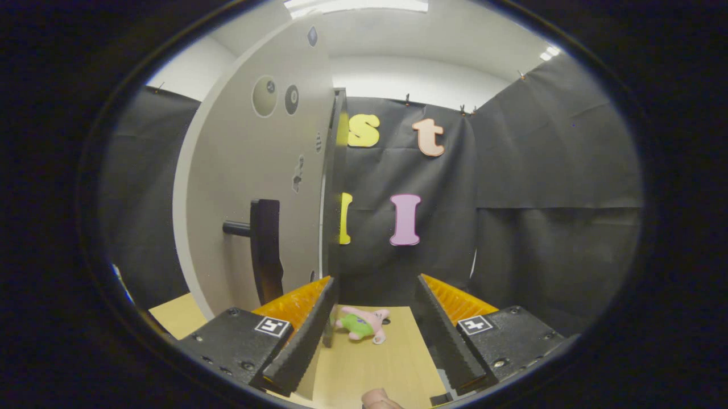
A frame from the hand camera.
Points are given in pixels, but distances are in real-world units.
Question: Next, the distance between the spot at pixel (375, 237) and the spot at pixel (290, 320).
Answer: I get 911 millimetres.

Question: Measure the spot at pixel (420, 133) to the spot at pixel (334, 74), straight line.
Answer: Around 920 millimetres.

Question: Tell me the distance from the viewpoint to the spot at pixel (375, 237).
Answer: I'd say 978 millimetres.

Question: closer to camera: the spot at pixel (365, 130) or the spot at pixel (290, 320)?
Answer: The spot at pixel (290, 320) is closest.

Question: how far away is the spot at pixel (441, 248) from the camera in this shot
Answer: Close to 947 millimetres.

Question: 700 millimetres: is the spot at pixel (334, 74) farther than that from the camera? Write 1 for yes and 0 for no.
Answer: 1

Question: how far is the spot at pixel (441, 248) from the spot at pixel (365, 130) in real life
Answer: Looks like 885 millimetres.

